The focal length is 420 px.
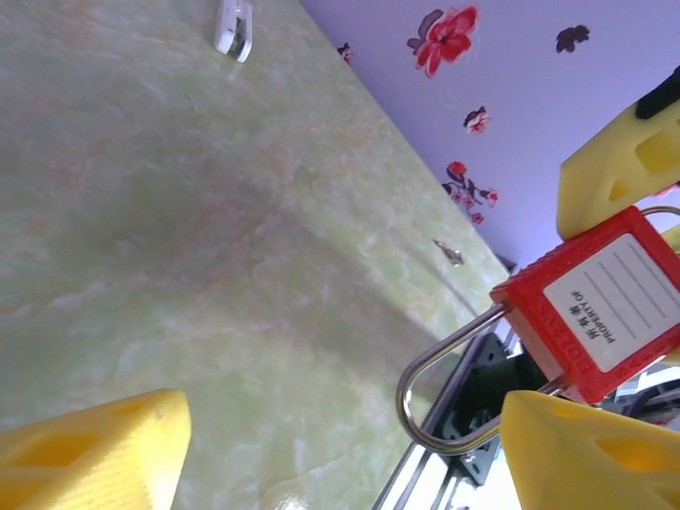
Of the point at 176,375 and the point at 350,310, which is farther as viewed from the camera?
the point at 350,310

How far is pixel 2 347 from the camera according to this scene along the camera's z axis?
23.7 centimetres

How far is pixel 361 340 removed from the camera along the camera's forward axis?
0.412 m

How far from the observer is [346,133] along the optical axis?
594 mm

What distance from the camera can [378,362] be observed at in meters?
0.411

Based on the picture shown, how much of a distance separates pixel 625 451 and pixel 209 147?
0.414 metres

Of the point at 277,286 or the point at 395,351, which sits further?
the point at 395,351

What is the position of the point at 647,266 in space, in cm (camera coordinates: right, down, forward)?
(8.4, 0.3, 11.2)

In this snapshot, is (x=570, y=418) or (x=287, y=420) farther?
(x=287, y=420)

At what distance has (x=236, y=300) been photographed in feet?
1.141

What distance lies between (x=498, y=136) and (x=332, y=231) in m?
0.370

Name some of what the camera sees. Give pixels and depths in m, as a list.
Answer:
- red plastic white-labelled padlock (600,308): 0.112 m

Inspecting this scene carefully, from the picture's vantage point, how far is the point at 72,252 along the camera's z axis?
11.28 inches

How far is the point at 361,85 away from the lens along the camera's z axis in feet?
2.312

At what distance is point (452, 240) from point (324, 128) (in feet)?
0.818

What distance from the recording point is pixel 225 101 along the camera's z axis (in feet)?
1.533

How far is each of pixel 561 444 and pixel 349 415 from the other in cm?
30.9

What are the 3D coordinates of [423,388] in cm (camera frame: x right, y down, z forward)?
(8.6, 13.8, 43.2)
